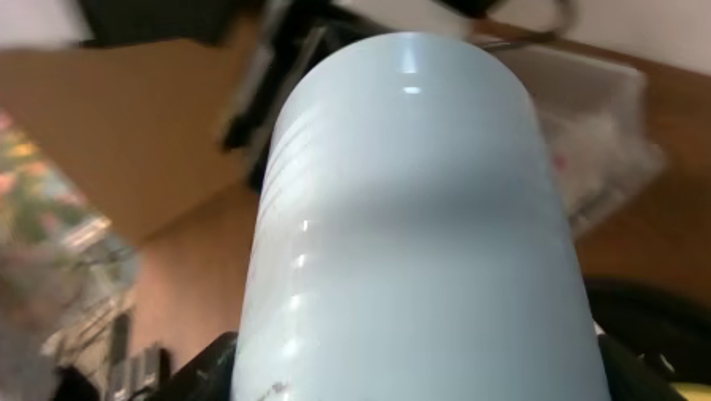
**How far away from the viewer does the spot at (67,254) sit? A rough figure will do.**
2616 mm

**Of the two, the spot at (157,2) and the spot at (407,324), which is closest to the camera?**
the spot at (407,324)

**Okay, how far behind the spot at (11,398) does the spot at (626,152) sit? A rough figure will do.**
102 mm

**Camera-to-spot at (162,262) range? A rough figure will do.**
836 mm

